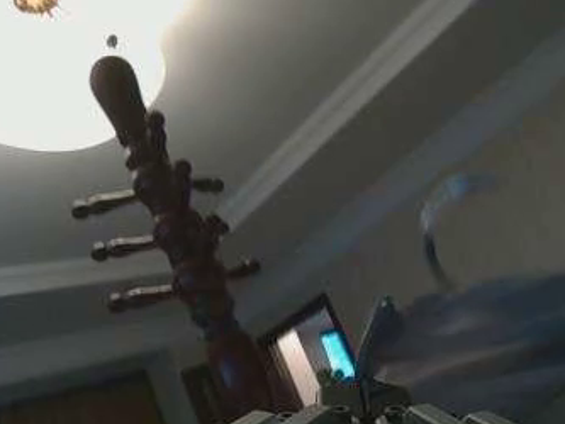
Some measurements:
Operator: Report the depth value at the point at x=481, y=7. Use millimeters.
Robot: approx. 3013 mm
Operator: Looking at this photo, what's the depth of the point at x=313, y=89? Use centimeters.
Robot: approx. 333.7 cm
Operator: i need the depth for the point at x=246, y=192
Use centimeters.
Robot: approx. 403.4 cm
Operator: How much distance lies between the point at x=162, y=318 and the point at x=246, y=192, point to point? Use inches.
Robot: approx. 68.8 in
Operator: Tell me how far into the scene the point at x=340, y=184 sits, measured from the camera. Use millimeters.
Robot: approx. 4249 mm
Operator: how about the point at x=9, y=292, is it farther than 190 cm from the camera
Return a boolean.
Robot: true
